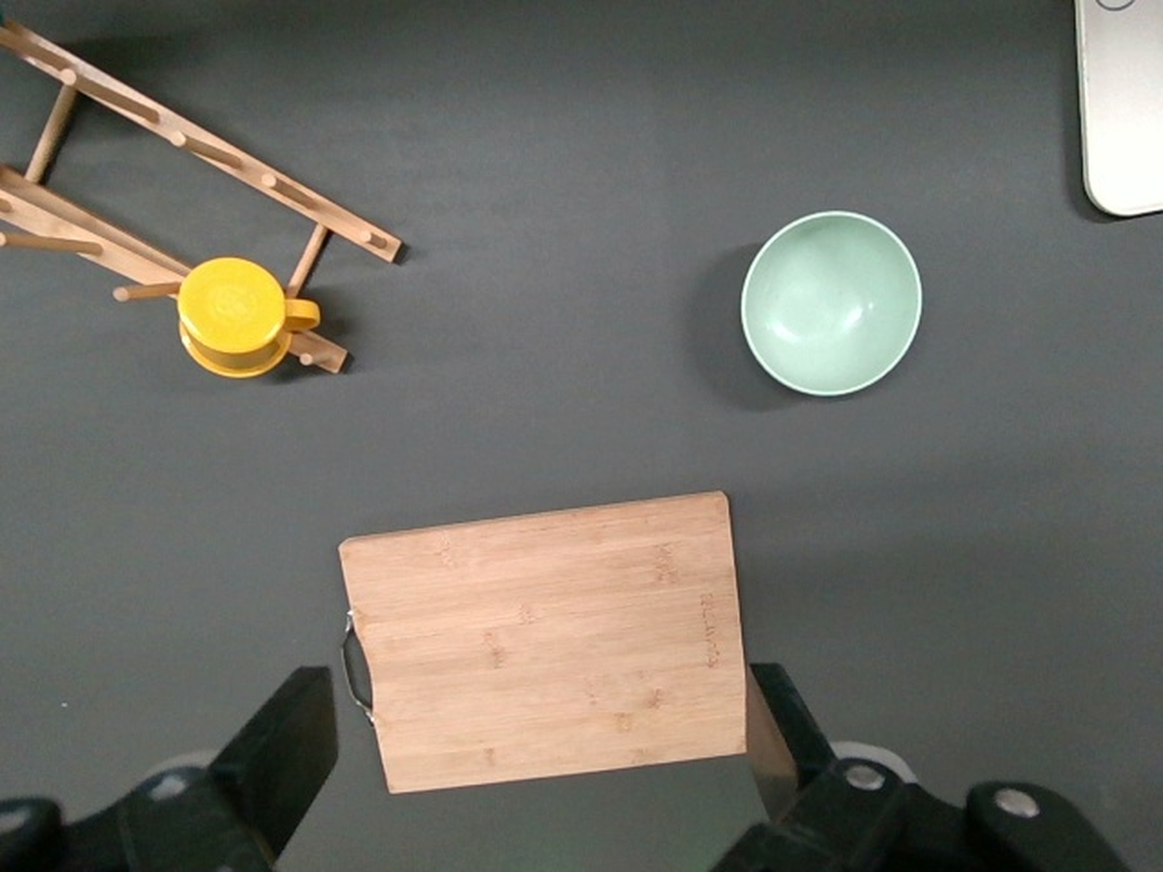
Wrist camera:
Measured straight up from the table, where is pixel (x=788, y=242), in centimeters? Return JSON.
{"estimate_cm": 3.1}
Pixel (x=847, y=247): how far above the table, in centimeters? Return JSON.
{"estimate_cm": 2.8}
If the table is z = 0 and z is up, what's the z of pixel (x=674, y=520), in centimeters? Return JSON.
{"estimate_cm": 1.5}
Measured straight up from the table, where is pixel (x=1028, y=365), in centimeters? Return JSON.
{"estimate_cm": 0.0}
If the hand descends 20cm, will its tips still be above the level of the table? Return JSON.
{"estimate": true}
